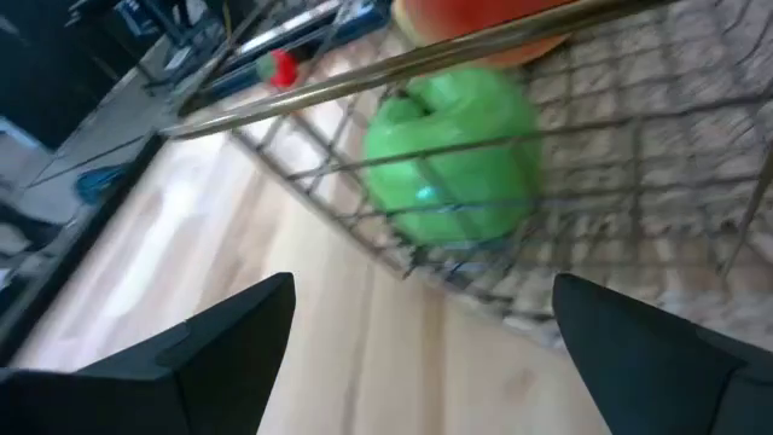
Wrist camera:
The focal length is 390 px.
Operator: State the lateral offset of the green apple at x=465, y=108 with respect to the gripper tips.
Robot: right: 0.7 inches
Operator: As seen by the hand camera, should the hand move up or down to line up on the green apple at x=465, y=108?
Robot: up
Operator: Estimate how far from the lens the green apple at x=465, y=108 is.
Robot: about 5.7 inches
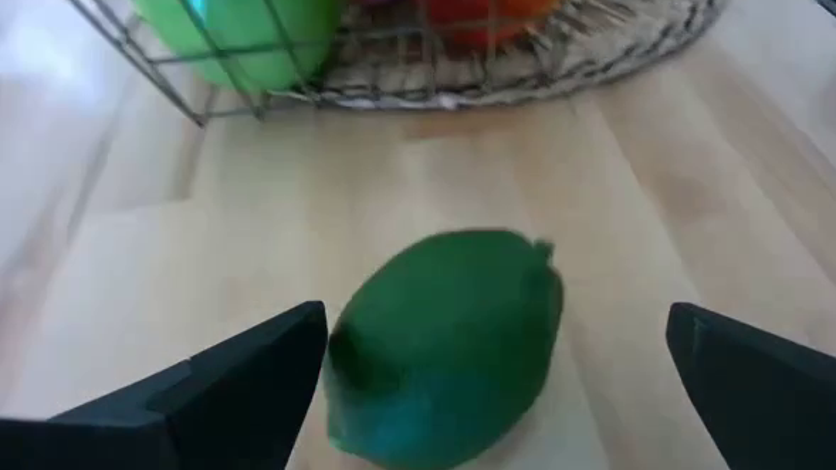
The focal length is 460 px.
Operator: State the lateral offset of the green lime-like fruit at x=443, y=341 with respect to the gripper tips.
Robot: left: 0.5 inches
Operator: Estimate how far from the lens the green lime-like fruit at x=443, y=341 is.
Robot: about 3.8 inches
